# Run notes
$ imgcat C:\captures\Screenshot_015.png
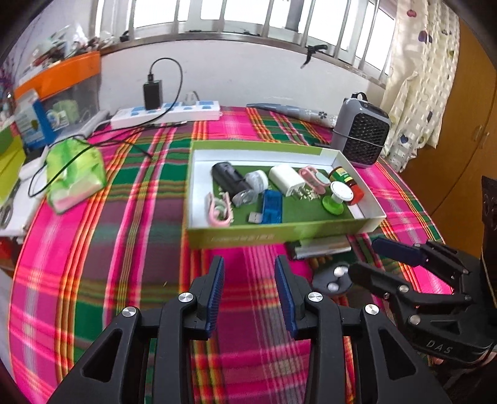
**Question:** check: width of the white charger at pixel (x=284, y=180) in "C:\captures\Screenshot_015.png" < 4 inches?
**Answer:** Yes

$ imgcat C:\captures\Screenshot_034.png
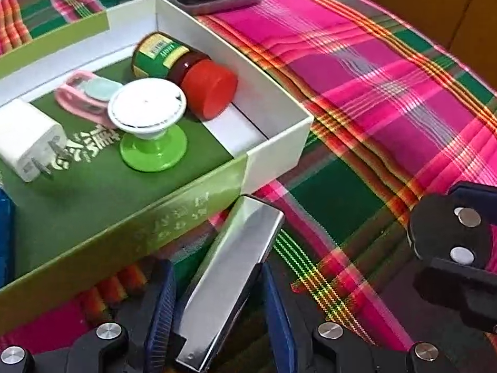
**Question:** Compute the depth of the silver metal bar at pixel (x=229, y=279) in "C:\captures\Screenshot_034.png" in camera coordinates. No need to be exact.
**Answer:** I'd estimate 5 inches.

